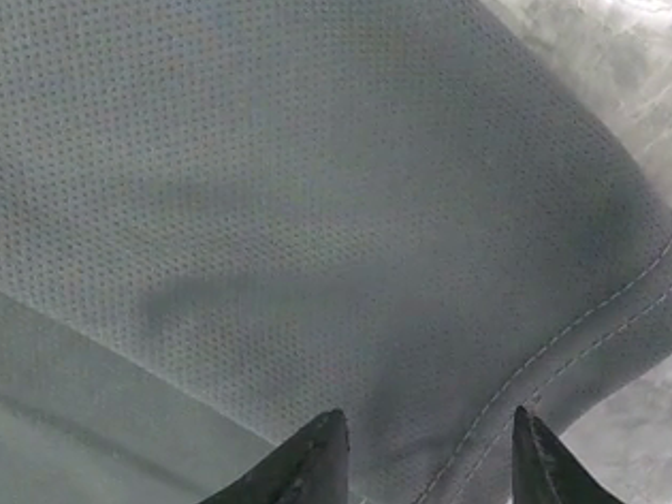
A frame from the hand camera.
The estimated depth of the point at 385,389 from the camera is 0.175 metres.
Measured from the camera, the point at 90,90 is 0.147 metres away.
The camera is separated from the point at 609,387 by 0.180 metres.
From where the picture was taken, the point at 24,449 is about 0.174 metres away.
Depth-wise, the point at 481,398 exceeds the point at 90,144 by 0.027 metres.
